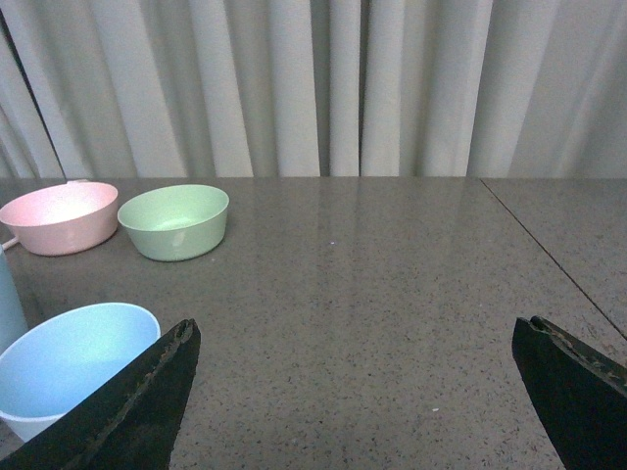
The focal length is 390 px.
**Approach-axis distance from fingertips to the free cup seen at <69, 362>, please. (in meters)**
The free cup seen at <69, 362> is 0.084 meters ahead.

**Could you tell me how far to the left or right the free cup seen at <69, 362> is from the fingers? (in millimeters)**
I'd say 152 millimeters to the left.

